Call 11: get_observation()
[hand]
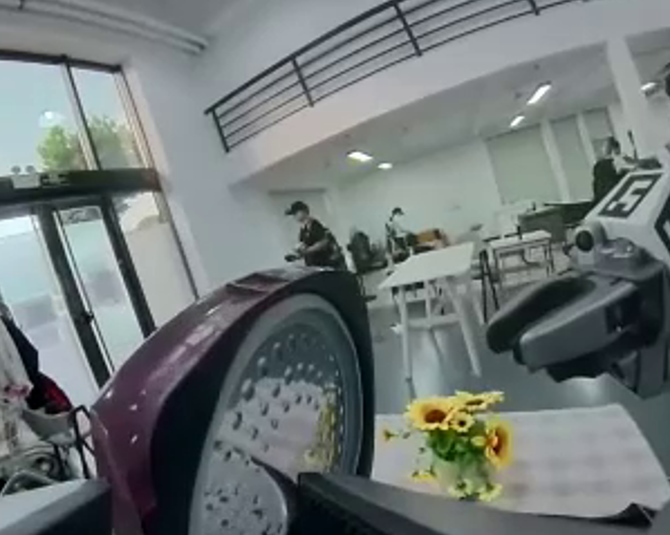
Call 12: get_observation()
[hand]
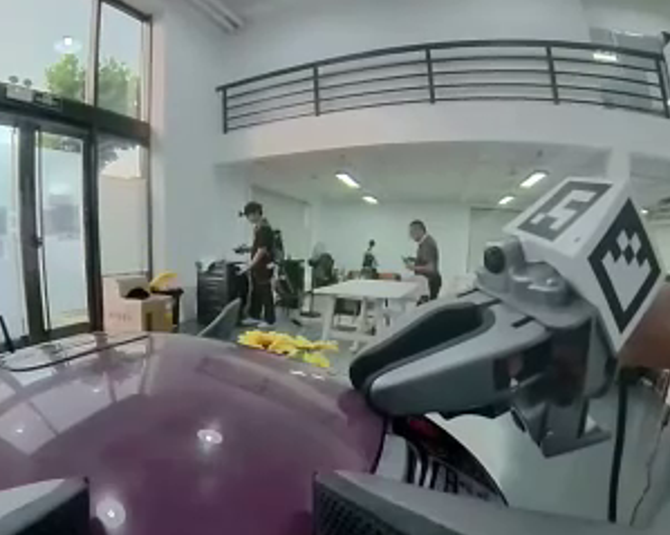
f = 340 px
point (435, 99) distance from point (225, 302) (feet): 12.5
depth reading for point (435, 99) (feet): 14.6
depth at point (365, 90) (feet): 15.3
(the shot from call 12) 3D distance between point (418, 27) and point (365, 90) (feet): 3.7
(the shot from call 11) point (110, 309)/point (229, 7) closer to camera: point (110, 309)
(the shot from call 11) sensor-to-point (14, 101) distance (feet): 8.0
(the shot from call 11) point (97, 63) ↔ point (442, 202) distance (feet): 23.0
